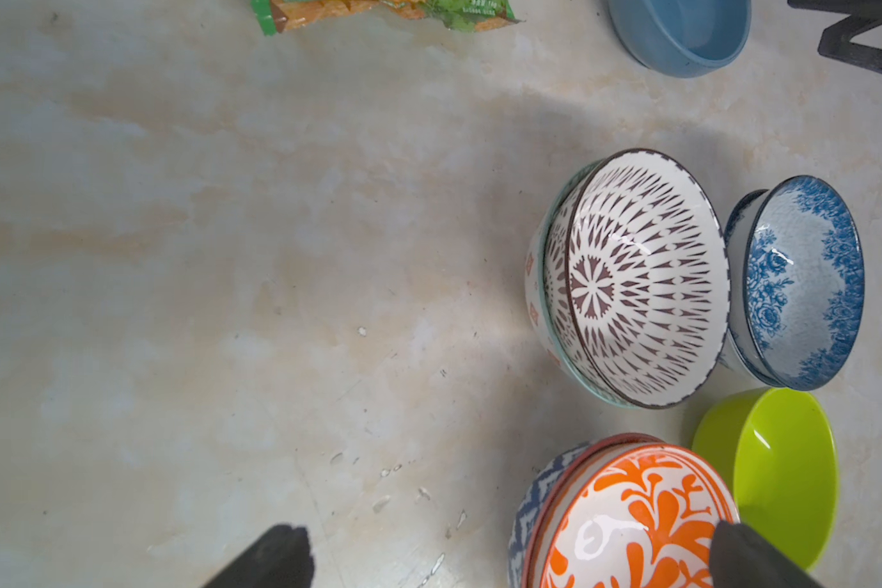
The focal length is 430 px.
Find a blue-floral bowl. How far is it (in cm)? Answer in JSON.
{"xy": [790, 231], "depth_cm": 28.3}
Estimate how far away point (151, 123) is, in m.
0.172
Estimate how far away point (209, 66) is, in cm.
18.3
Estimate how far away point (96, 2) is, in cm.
16.7
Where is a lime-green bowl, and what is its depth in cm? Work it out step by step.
Position in the image: (765, 439)
Opposite edges: (734, 395), (829, 533)
Span in pixels = √((829 - 734)² + (533 - 395)²) = 168 px
True span ≈ 10.8 cm
Distance = focal length · true span / span in pixels = 430 · 10.8 / 168 = 27.6 cm
